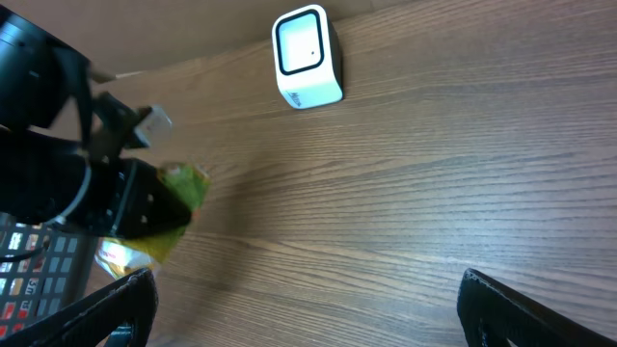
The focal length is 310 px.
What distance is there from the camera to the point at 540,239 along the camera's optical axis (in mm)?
316

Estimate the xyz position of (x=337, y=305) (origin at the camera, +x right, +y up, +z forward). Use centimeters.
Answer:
(4.0, -16.6, 38.9)

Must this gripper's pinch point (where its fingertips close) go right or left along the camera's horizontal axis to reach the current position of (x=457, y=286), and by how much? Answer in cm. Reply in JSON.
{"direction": "right", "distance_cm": 16.5}

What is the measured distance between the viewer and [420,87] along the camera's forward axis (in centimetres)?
42.6

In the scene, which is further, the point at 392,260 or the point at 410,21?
the point at 410,21

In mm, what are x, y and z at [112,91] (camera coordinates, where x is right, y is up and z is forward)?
(-511, 215, 820)

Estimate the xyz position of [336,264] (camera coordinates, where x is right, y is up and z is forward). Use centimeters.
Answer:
(4.1, -12.0, 40.5)

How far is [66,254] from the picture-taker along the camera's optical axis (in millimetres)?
584

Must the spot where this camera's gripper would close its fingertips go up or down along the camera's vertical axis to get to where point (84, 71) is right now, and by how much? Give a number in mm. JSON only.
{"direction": "up", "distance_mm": 107}

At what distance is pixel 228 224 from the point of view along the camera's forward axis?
50.7 centimetres

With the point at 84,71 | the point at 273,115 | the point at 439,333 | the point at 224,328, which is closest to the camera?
the point at 84,71

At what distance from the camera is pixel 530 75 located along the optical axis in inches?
14.46

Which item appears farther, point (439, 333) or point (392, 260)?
point (392, 260)

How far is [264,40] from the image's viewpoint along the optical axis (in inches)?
23.68

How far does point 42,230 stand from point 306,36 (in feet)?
1.861

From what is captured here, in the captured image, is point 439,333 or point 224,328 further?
point 224,328

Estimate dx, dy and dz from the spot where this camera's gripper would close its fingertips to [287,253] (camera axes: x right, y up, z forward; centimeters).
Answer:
(-2.5, -8.0, 34.6)

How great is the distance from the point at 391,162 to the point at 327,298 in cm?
19.4

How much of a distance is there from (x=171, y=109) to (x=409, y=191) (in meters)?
0.532

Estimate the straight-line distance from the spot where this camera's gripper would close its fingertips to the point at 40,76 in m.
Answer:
0.224

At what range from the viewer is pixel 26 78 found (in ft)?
0.643

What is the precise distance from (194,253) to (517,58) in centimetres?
54.2

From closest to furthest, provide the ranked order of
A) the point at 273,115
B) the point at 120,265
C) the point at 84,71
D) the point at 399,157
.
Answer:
1. the point at 84,71
2. the point at 120,265
3. the point at 399,157
4. the point at 273,115

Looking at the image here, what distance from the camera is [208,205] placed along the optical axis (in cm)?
53.8

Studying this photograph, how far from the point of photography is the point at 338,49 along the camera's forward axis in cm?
48.7

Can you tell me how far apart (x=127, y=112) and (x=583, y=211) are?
17.83 inches

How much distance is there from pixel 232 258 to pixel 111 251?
21.9cm
